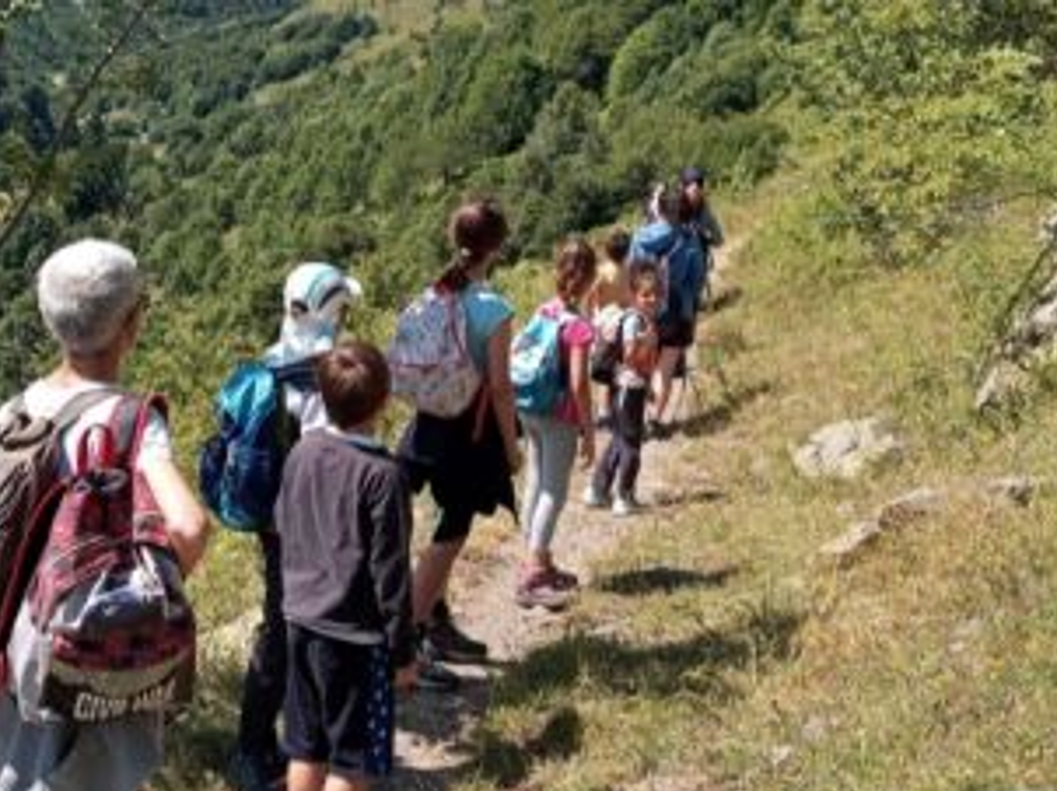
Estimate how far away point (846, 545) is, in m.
7.81
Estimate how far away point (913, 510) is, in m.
7.85
